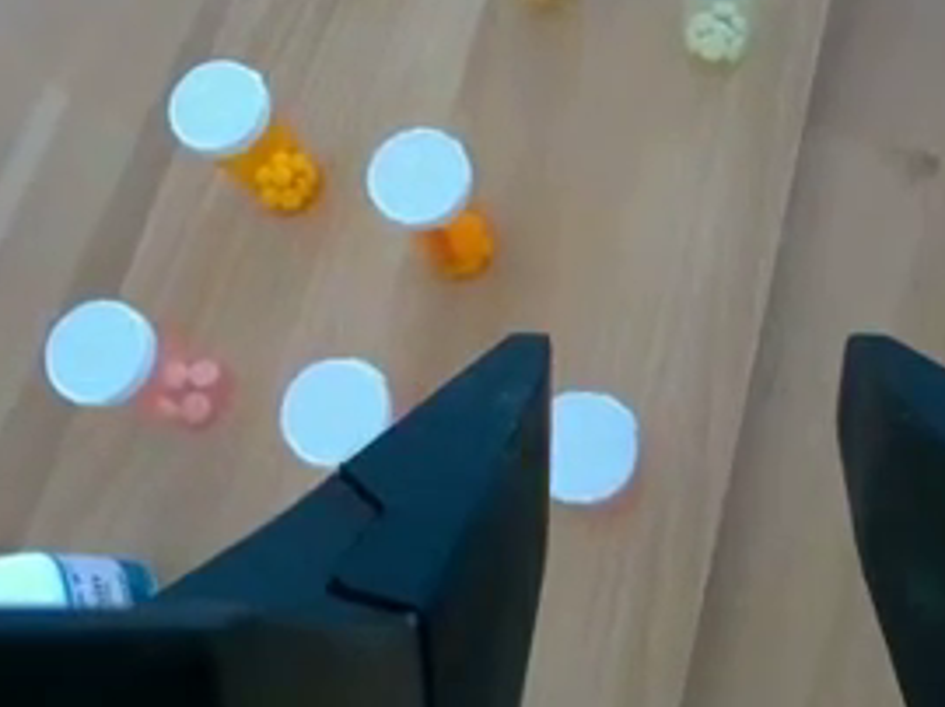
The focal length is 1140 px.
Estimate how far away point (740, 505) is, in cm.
36.4
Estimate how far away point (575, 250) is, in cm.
35.1
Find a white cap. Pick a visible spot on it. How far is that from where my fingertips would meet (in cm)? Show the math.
Where the fingertips would meet: pixel (692, 404), depth ≈ 11.0 cm
White cap: pixel (99, 355), depth ≈ 28.7 cm
Ahead = object depth − fingertip depth = 28.7 − 11.0 = 17.7 cm
Right of the fingertips ≈ -13.4 cm
Down from the fingertips ≈ 1.9 cm
Distance = √(ahead² + right² + down²) = √(17.7² + (-13.4)² + 1.9²) = 22.3 cm
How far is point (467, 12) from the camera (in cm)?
38.2
